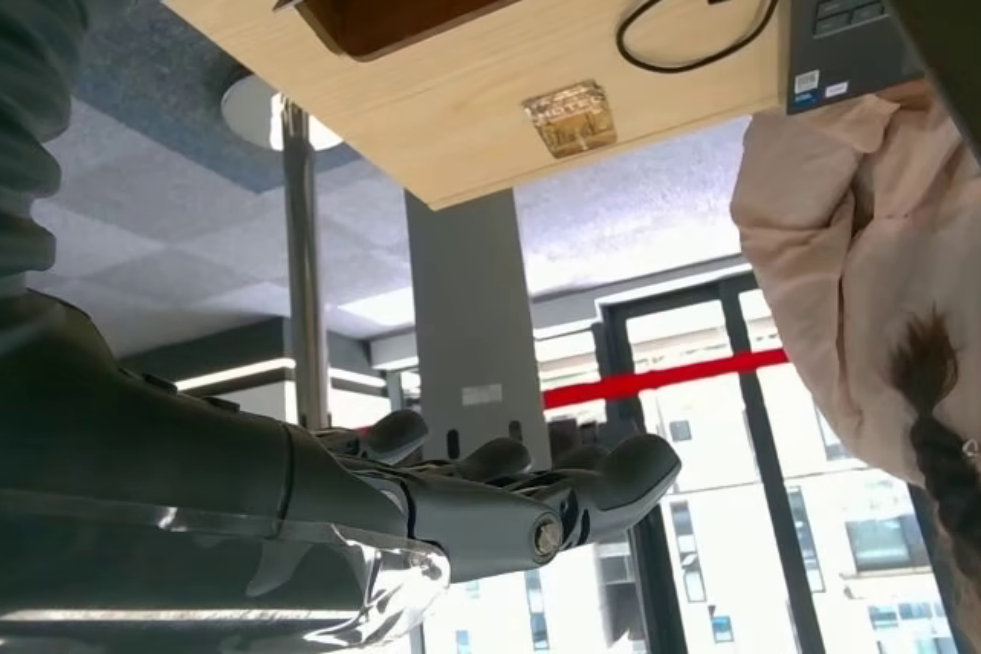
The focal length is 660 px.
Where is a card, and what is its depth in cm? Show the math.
Pixel: (570, 119)
Opposite edges: (537, 132), (610, 108)
Apparent size = sqrt((610 - 537)^2 + (132 - 108)^2) = 77 px
Real size ≈ 5.8 cm
Distance = focal length * real size / apparent size = 660 * 5.8 / 77 = 49.7 cm
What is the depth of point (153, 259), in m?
2.416
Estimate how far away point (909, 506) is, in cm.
293.7
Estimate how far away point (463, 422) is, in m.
1.049
